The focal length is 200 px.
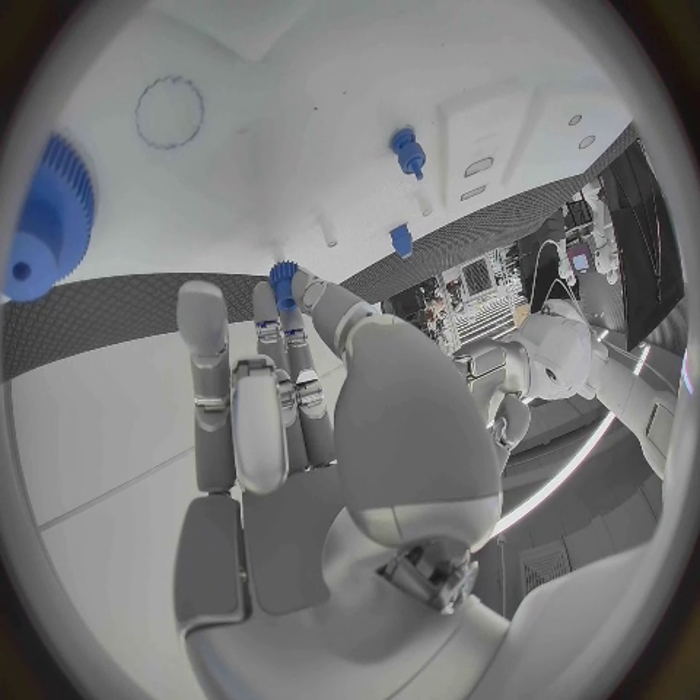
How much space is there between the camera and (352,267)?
0.854 ft

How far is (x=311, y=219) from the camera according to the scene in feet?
0.42

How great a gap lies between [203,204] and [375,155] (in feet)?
0.31

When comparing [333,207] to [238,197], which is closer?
[238,197]

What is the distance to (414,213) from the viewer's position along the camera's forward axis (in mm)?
168

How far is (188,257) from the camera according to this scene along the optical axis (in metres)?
0.10

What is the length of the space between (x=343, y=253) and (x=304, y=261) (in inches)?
1.76

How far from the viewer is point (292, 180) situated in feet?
0.29

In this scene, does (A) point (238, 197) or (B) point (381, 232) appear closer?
(A) point (238, 197)

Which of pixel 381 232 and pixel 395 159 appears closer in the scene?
pixel 395 159

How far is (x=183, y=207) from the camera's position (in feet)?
0.22

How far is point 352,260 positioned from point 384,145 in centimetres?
15.2

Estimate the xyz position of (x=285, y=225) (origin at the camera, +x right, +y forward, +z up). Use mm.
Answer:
(-41, 123, 70)

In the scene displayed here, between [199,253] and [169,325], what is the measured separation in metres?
0.14

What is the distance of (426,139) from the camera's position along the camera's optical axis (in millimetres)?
82

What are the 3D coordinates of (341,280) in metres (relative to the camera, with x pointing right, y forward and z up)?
(-0.004, 0.300, 0.088)

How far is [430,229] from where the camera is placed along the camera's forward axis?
0.702 feet

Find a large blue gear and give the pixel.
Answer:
[53, 219]
